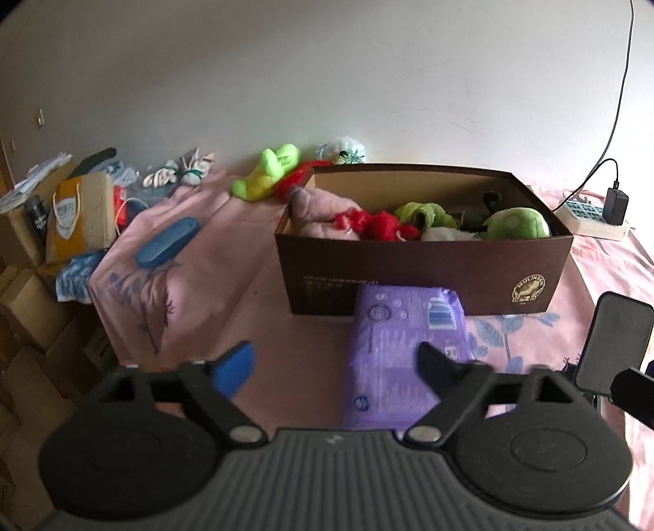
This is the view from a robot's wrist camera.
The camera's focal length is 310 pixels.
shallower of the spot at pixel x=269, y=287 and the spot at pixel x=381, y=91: the spot at pixel x=269, y=287
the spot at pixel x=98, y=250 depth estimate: 54 cm
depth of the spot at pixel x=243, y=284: 43 cm
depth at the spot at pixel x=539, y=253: 26 cm
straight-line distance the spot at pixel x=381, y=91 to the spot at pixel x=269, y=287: 50 cm
